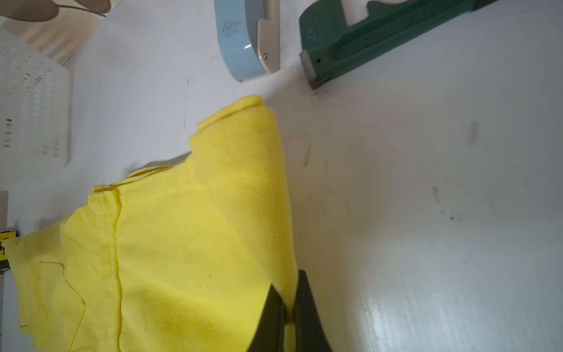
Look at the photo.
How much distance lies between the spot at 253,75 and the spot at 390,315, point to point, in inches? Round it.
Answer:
About 8 inches.
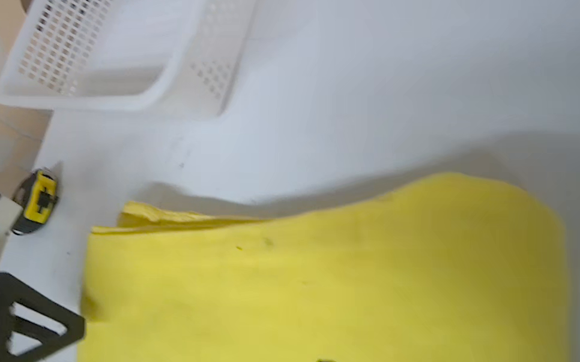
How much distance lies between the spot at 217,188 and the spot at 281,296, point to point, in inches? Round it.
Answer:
About 5 inches.
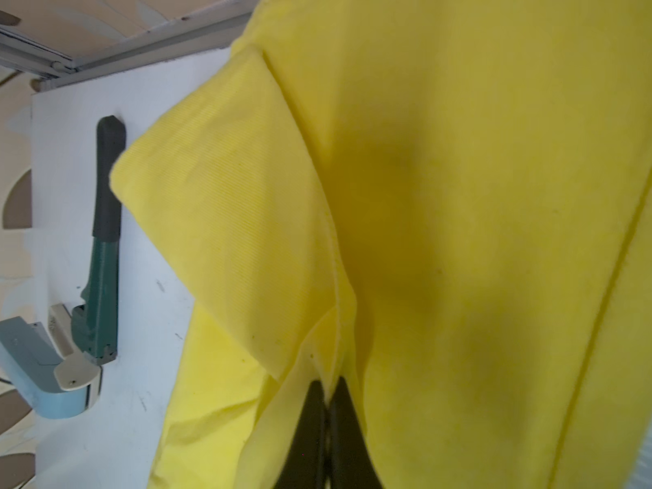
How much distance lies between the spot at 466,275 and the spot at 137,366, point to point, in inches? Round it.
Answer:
About 12 inches.
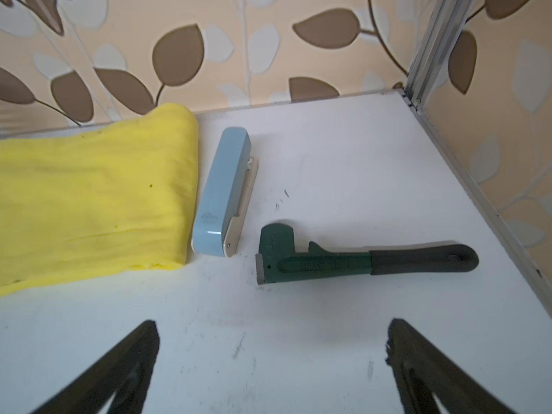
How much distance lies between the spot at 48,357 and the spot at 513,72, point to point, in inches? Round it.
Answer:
About 24 inches.
